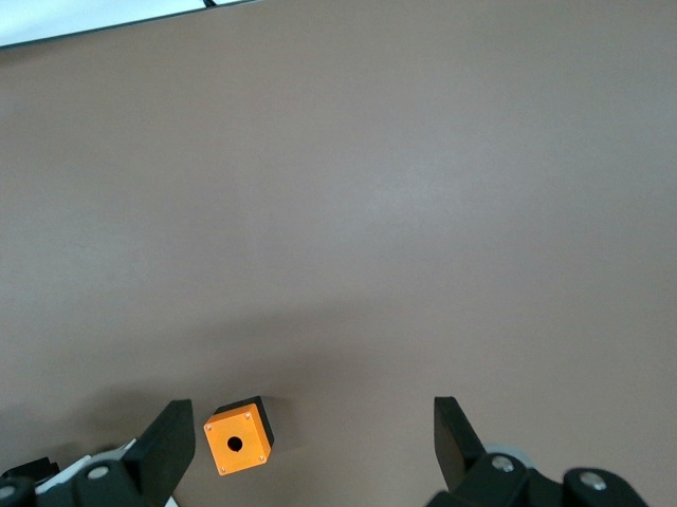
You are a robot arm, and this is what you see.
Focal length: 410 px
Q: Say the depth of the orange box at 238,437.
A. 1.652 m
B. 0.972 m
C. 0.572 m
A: C.
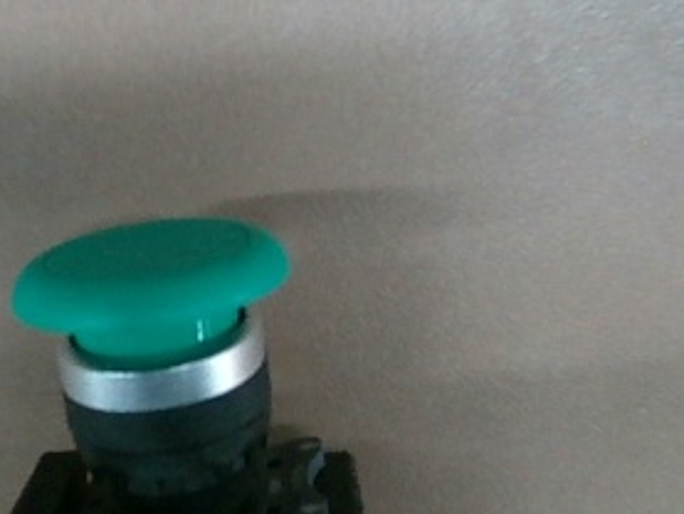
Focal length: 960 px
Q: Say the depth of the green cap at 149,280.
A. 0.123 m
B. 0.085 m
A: A.
